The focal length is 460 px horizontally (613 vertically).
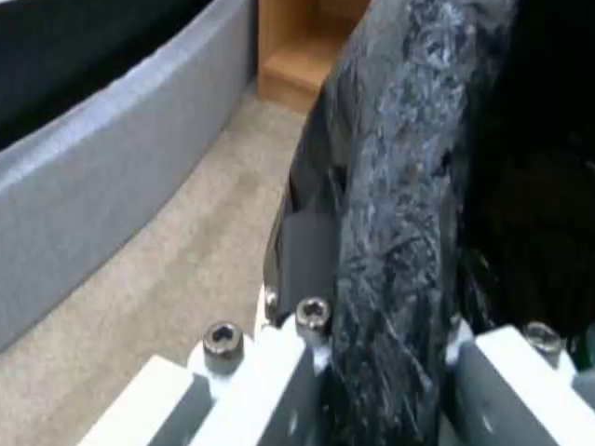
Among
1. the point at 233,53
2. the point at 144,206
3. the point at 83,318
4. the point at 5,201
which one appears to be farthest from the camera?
the point at 233,53

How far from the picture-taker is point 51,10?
1.814 feet

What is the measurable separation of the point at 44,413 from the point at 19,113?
274mm

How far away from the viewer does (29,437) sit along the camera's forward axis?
523 millimetres

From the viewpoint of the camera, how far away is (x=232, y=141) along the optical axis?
891mm

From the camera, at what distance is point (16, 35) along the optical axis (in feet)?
1.71

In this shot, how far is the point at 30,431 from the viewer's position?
0.53 m

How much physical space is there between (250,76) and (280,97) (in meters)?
0.08

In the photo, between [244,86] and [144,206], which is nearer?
[144,206]

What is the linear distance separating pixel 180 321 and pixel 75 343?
0.439 feet

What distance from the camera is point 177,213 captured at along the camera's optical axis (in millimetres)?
759

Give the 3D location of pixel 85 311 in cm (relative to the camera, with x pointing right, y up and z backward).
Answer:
(-29.3, -9.1, -63.1)

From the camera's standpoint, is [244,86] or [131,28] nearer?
[131,28]

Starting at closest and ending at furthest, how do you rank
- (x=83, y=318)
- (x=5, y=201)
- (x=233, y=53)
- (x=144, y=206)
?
(x=5, y=201)
(x=83, y=318)
(x=144, y=206)
(x=233, y=53)

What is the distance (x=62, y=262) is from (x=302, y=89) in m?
0.53

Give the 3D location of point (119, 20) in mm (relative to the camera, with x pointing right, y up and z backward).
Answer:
(-258, 221, -652)

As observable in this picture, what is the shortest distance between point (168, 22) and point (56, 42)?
21.0cm

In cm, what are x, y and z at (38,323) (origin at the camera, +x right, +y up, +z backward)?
(-34.7, -10.1, -61.1)

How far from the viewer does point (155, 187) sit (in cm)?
73.6

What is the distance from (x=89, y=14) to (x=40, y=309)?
0.30 m

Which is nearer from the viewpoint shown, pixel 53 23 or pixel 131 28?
pixel 53 23

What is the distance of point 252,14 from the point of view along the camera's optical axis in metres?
0.93

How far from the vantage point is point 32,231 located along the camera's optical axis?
0.56m
